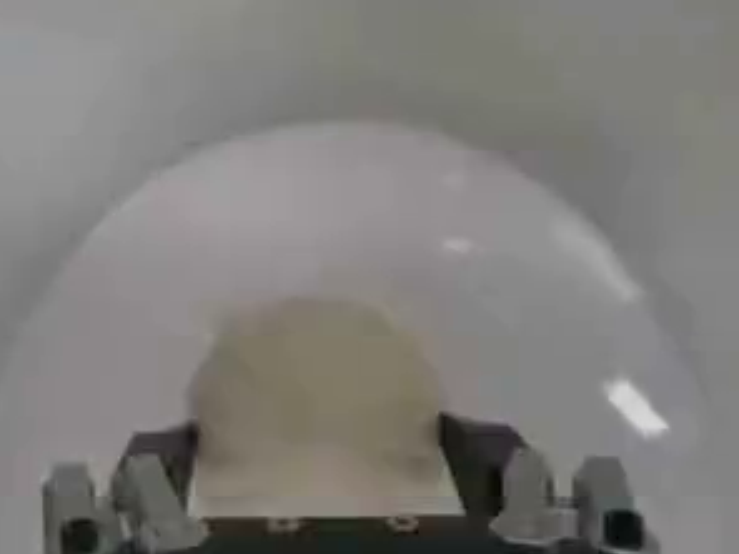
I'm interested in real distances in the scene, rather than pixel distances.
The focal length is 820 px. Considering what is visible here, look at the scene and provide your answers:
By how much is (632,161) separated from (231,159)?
20.3 cm

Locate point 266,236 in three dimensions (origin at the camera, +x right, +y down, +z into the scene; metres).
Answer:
(-0.045, -0.018, 0.354)

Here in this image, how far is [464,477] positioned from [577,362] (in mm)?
207

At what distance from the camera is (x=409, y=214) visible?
0.37m

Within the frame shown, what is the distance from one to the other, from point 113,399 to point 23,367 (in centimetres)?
3.9

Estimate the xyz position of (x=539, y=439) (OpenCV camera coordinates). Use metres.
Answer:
(0.075, 0.072, 0.377)

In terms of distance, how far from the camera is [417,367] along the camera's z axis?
0.22 metres

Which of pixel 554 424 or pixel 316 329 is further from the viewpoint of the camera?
pixel 554 424

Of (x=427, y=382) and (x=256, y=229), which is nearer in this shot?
(x=427, y=382)

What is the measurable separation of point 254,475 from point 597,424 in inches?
8.80

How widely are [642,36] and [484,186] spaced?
13.2 centimetres

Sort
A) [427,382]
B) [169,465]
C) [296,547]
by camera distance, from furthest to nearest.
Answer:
[427,382] → [169,465] → [296,547]

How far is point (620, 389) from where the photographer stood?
1.270 feet

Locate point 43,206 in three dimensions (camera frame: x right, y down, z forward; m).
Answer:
(-0.141, -0.030, 0.341)

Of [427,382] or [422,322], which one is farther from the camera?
[422,322]

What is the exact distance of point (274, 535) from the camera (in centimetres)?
13.1

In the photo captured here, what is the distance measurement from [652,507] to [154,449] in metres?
0.28

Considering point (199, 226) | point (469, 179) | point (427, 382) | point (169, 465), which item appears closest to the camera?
point (169, 465)

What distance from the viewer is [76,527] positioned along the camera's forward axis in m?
0.13

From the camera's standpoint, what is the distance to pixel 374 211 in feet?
1.20

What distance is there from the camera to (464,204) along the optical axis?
14.81 inches

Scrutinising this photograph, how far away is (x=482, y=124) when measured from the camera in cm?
40.1

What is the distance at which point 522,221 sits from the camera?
15.03 inches
